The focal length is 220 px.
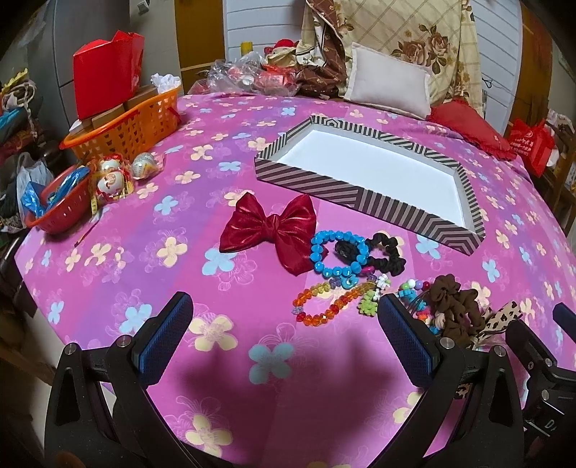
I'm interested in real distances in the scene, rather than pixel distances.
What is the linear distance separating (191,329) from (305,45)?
1.172 m

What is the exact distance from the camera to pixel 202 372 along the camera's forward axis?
0.145 metres

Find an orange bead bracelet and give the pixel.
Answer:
(324, 304)

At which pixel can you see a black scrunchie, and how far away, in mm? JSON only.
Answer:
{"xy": [388, 250], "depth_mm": 215}

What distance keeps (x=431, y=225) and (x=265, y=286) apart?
8.04 inches

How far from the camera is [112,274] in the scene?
0.203 m

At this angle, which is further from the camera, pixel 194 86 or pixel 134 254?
pixel 194 86

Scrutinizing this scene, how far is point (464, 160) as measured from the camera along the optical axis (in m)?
0.423

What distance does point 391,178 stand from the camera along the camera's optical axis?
32.4 cm

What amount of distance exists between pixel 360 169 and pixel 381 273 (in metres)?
0.196

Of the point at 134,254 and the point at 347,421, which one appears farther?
the point at 134,254

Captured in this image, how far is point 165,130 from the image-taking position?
0.451 meters

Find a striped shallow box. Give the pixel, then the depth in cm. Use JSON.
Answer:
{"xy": [363, 196], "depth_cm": 24.8}

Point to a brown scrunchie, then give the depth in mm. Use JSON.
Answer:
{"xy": [455, 310], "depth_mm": 147}

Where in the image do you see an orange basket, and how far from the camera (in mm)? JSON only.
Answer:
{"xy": [125, 126], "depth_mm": 315}

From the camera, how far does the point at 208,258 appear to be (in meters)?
0.222

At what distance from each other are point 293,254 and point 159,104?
48.1 cm

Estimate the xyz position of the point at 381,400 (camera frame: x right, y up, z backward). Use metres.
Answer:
(0.077, -0.130, -0.127)

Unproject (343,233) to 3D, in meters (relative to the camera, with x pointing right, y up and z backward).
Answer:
(0.064, 0.003, -0.237)

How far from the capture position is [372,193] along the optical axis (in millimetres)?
239

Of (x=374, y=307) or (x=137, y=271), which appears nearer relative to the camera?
(x=374, y=307)

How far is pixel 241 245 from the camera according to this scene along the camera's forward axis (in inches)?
8.90

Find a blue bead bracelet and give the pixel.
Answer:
(336, 256)
